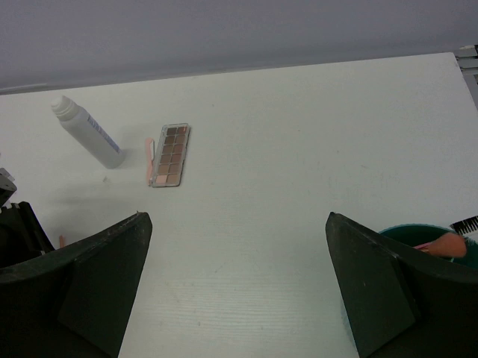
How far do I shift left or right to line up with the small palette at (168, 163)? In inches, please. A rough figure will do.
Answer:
left by 5 inches
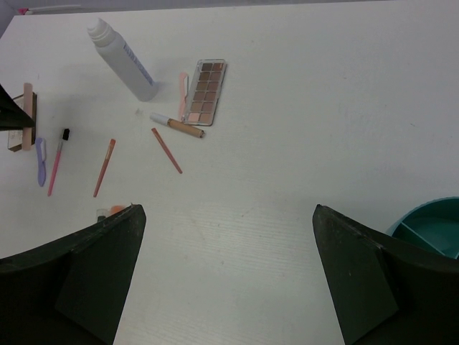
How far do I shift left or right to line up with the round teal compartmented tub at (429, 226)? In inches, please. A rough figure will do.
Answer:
right by 9 inches
